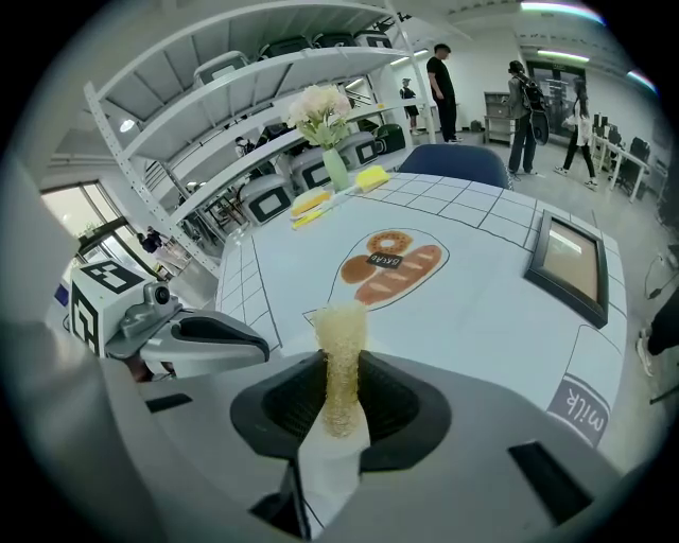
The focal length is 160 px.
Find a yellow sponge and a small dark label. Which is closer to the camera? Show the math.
Yellow sponge: at (373, 176), depth ≈ 38.0 cm
Small dark label: at (378, 259), depth ≈ 21.9 cm
Depths: 21.9 < 38.0
Answer: small dark label
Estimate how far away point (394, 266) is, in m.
0.200
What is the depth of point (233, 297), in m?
0.305
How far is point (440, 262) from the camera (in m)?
0.177
